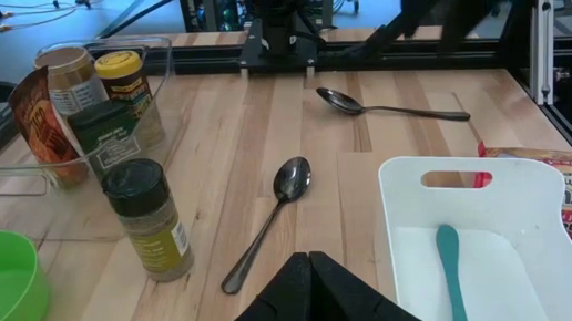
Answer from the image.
Q1. With the gripper at the image centre, which of its sides is more likely to bump the dark-lidded spice jar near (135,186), right or left?
A1. left

Q2. If air were blown at the dark-lidded spice jar from the photo's middle outward, which way would the dark-lidded spice jar be pushed, left or right?
A2. left

